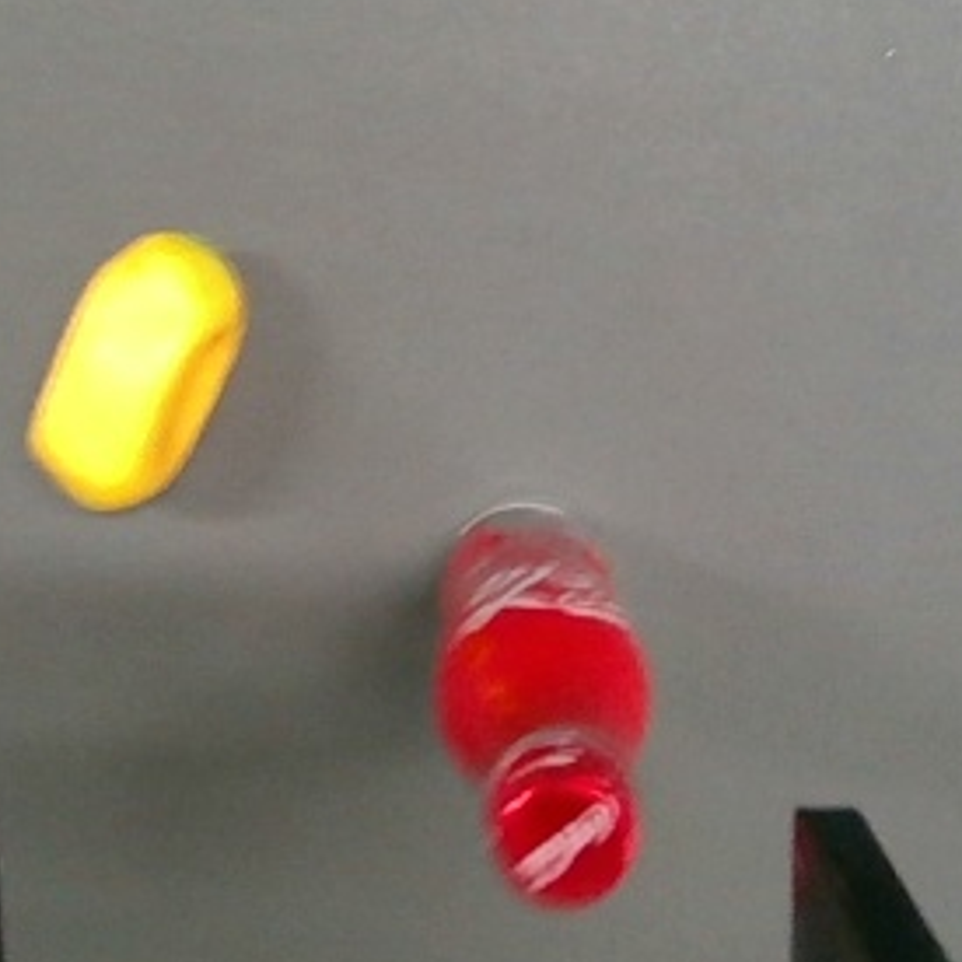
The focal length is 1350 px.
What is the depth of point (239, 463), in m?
0.415
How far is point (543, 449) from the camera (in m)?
0.418
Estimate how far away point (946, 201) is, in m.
0.414
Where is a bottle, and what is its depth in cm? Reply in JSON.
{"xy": [543, 676], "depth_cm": 28.0}
